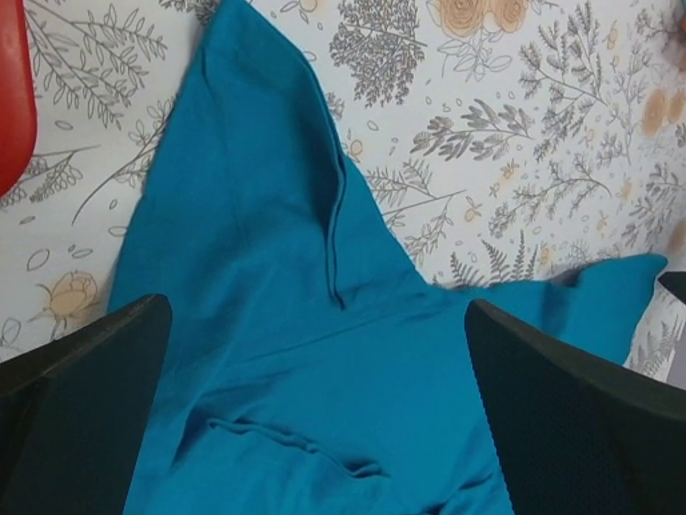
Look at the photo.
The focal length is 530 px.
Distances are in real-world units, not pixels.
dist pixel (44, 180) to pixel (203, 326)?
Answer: 8.7 cm
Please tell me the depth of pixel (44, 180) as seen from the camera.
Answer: 17.8 cm
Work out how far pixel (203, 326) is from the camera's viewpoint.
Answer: 22.6 cm
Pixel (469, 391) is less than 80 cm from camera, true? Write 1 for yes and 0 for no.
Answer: 1
